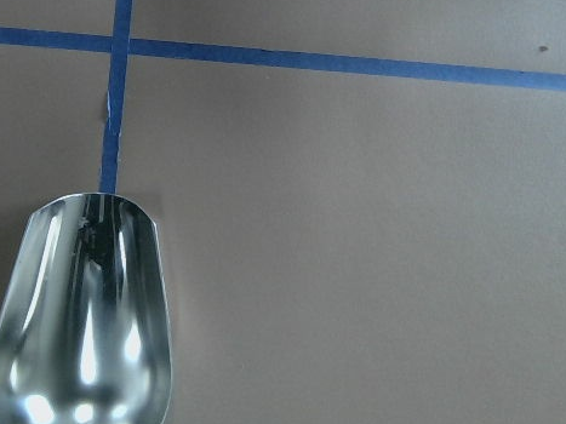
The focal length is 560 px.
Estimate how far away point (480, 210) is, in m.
0.343
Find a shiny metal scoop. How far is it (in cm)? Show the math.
Pixel: (78, 367)
Opposite edges: (0, 315), (166, 315)
Size in the image = 166 - 0 = 166 px
Physical size ≈ 9.0 cm
Distance = focal length · physical size / size in the image = 560 · 9.0 / 166 = 30.4 cm
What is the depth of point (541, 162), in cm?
34.6
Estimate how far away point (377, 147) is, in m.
0.342
